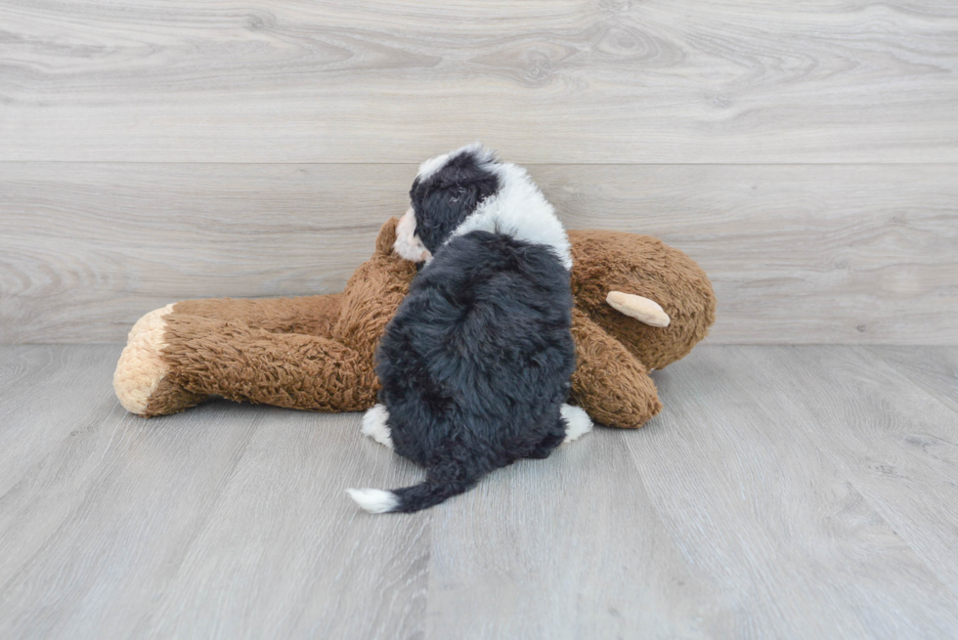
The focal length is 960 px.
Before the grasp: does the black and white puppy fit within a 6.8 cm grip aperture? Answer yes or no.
no
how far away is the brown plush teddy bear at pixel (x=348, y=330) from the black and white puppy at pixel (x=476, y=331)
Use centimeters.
~20.5 cm
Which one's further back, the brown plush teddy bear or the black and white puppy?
the brown plush teddy bear
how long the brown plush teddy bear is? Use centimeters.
~58.3 cm
